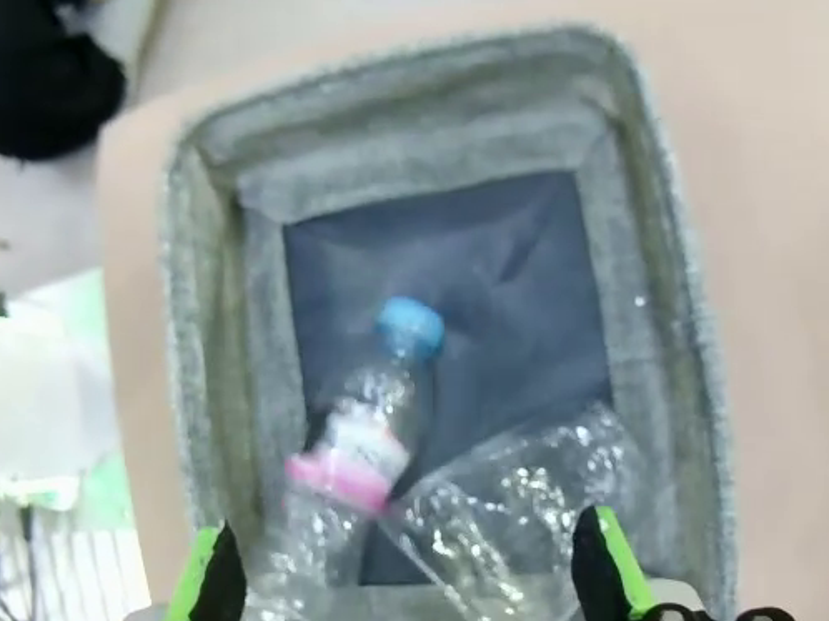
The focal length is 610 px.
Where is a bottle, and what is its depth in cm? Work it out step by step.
Pixel: (342, 480)
Opposite edges: (308, 449), (390, 489)
Span in the image = sqrt((390 - 308)^2 + (489 - 449)^2) = 91 px
Physical span: about 4.2 cm
Depth = focal length * physical span / span in the image = 610 * 4.2 / 91 = 28.2 cm
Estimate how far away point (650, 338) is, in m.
0.28
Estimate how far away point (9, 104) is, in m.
1.14
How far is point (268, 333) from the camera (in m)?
0.33
